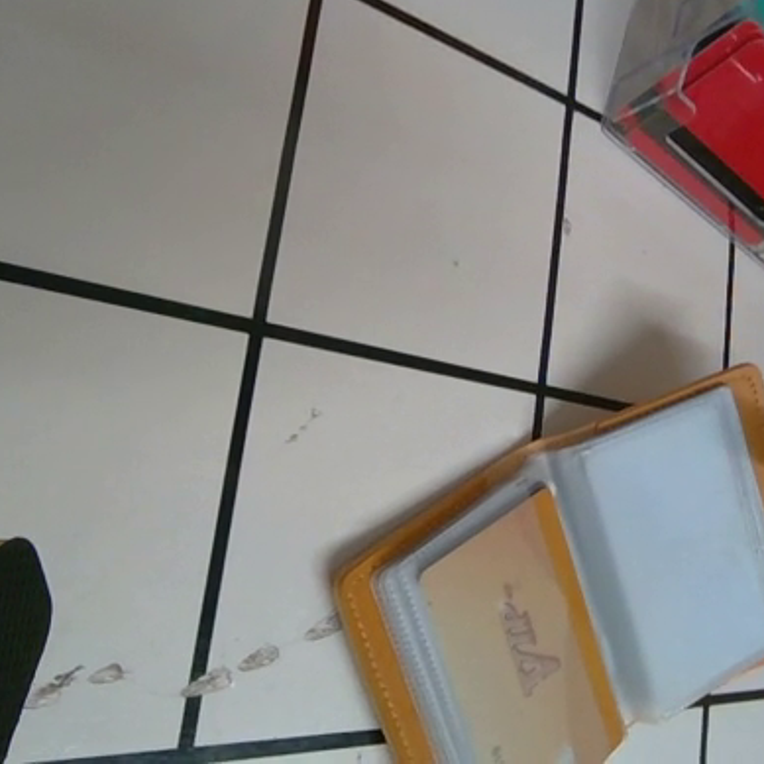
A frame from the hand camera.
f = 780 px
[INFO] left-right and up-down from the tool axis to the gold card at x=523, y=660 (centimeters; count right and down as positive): [3.1, 11.8]
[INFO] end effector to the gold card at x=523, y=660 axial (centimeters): 8.2
